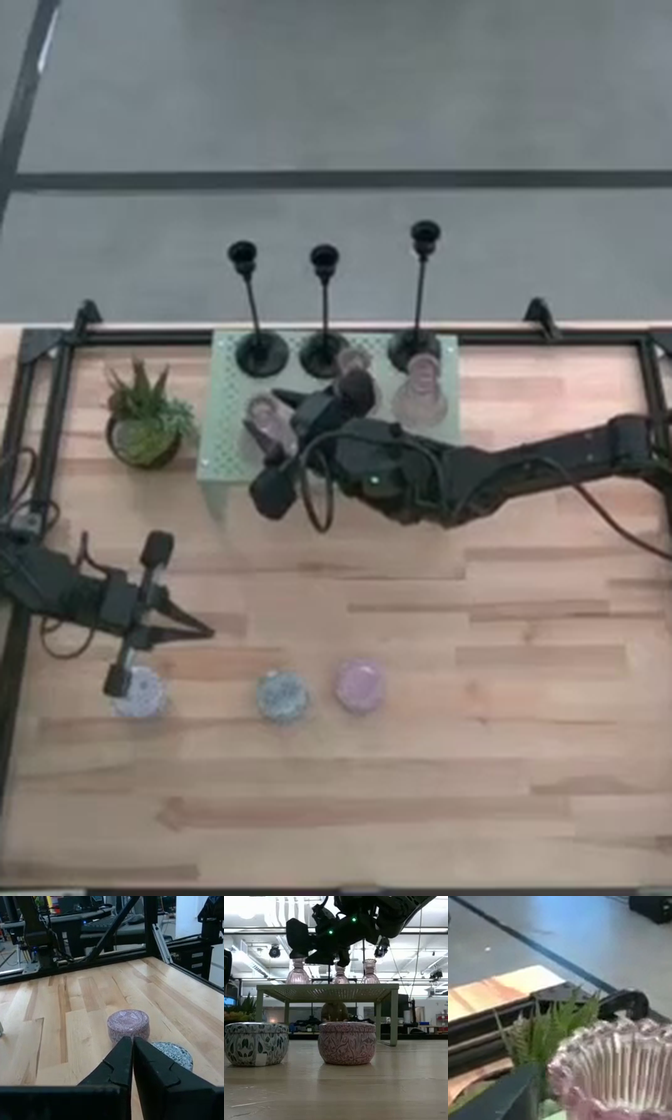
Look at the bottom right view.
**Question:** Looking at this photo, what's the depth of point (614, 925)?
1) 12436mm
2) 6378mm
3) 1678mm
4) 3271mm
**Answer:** 4)

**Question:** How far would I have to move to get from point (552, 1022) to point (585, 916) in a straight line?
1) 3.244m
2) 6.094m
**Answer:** 1)

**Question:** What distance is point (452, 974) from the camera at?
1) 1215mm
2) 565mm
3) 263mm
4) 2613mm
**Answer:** 4)

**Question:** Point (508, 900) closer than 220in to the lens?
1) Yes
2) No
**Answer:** 1)

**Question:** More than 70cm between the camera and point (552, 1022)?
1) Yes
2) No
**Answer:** 2)

